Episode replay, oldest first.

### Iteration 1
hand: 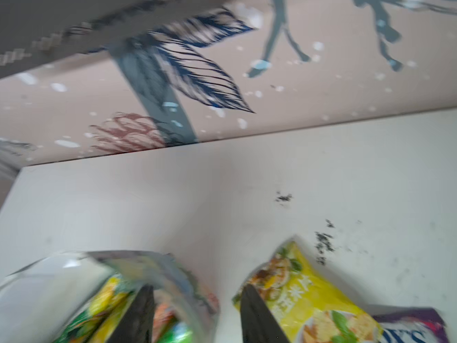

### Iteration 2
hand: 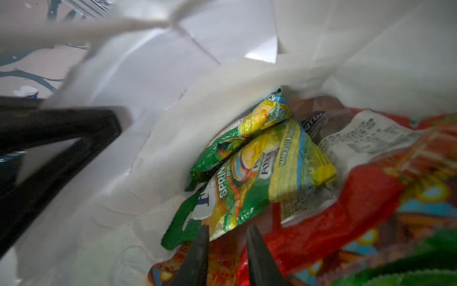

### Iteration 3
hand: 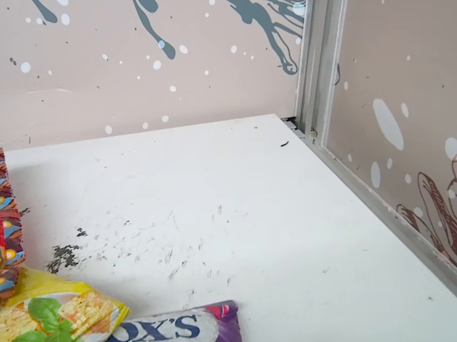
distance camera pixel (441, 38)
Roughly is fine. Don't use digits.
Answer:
thirteen inches
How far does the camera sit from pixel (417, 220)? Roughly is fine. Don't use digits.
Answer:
fifteen inches
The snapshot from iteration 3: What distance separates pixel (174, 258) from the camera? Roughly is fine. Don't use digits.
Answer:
eleven inches
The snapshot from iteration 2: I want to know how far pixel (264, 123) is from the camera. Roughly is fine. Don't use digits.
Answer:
six inches
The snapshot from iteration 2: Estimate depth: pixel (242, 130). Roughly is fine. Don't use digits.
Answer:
seven inches
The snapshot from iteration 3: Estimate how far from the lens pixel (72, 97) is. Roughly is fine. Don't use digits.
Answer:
eighteen inches
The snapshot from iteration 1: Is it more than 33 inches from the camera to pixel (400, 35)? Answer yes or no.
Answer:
no
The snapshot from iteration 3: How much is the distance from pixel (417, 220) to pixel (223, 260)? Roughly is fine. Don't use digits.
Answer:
nine inches
